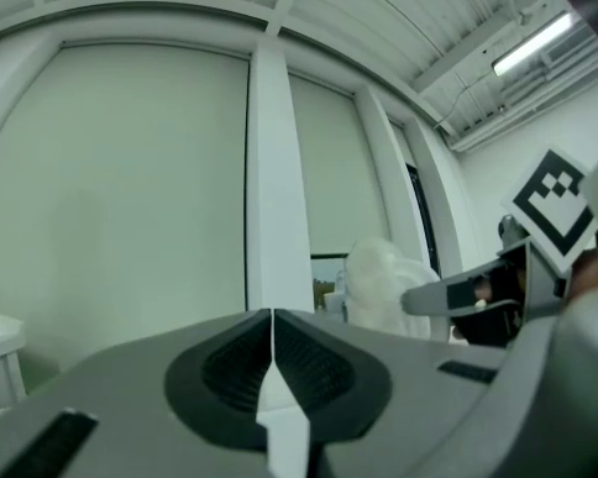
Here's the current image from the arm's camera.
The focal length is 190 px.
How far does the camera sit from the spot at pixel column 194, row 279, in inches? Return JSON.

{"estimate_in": 25.4}

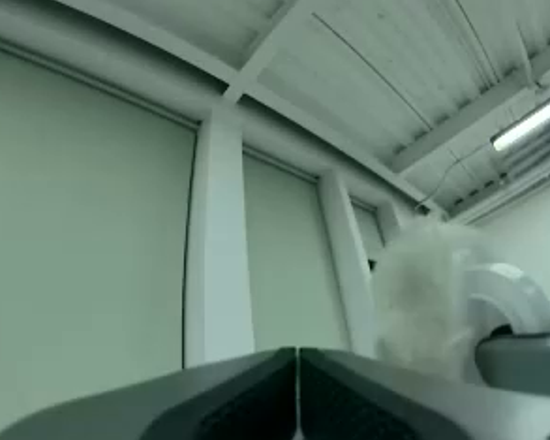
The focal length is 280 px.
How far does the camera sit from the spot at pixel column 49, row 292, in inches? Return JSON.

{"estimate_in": 30.2}

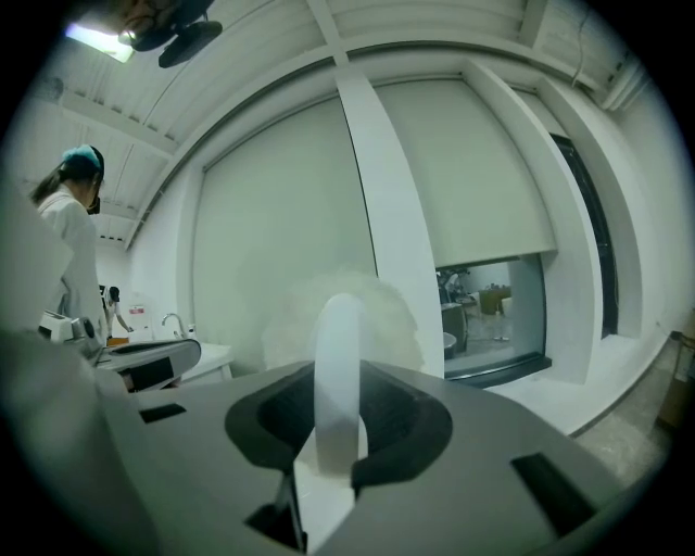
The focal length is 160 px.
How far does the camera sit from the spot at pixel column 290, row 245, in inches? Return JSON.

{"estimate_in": 34.1}

